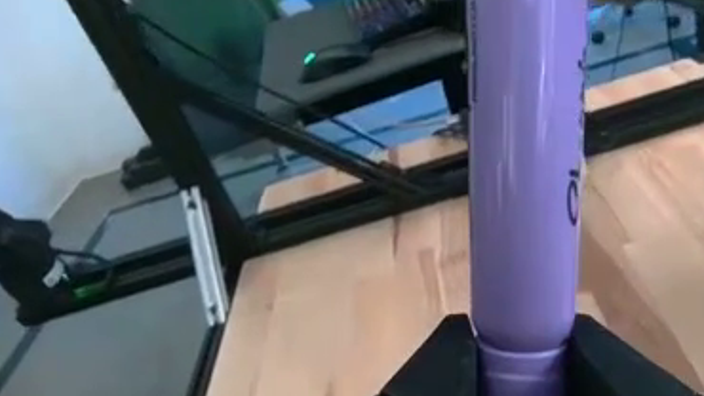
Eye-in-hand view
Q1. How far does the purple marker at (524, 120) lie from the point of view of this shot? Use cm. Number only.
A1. 8.5

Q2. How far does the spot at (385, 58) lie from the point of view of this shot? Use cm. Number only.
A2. 105.3

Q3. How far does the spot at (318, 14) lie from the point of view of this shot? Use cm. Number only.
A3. 139.9

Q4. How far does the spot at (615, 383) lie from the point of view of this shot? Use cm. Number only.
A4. 7.1

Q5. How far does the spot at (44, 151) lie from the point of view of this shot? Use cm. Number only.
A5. 387.2

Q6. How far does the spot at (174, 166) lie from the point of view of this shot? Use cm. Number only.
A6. 71.3

